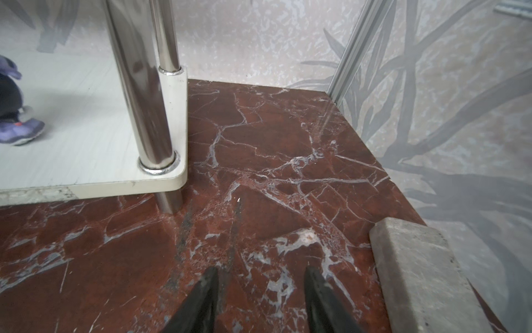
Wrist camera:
sideways and up-down TCP shift to the grey rectangular block seen at x=431, y=301:
right 141 mm, then down 72 mm
lens-to-grey rectangular block seen at x=431, y=301 distance:
154 mm
